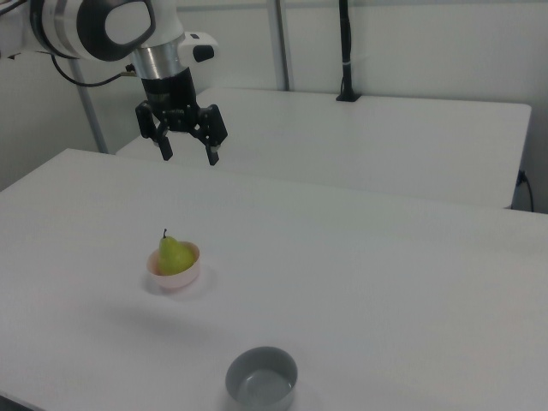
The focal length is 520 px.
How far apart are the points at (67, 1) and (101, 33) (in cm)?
5.8
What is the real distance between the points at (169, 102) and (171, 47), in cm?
8.4
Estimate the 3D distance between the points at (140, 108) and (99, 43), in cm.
21.0
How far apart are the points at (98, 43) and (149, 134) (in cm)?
25.1
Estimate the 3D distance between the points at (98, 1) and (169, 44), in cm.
12.8
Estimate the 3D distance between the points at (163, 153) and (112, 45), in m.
0.268
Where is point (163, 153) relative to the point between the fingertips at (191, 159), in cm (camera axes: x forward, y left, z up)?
0.0, 4.7, 1.0
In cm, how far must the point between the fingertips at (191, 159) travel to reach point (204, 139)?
7.1
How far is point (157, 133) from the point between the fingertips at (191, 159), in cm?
7.3
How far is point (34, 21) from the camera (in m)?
0.672
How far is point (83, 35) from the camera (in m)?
0.633
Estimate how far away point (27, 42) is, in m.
0.689
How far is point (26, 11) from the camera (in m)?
0.674
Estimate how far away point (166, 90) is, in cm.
77.5
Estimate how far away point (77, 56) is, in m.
0.675
